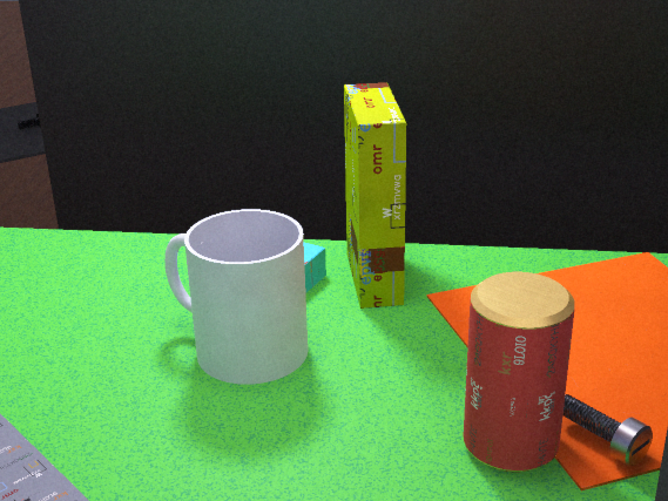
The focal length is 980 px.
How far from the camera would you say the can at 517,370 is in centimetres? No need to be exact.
61
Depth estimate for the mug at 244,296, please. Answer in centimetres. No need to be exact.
72
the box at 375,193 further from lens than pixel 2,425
yes
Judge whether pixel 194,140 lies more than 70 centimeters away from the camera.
yes
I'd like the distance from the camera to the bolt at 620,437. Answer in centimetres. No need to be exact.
65
